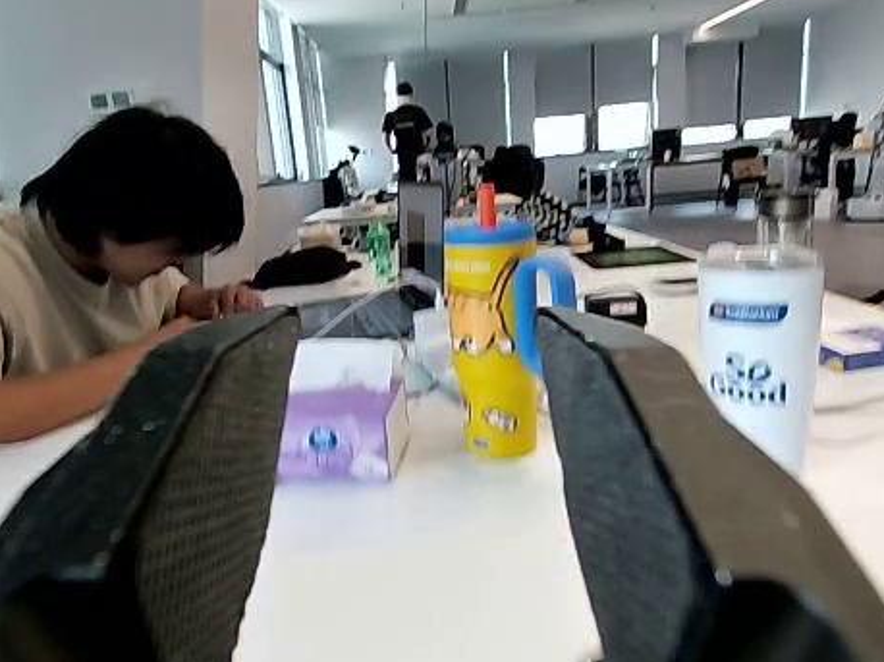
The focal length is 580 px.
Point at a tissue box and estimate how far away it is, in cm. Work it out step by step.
Position in the image: (348, 433)
Edges: (343, 388), (343, 479)
Apparent size = 479 - 388 = 91 px
True size: about 7.8 cm
Distance from the camera = focal length * true size / apparent size = 580 * 7.8 / 91 = 49.7 cm
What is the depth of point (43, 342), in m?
0.803
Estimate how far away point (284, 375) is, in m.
0.092
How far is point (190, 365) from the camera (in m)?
0.069
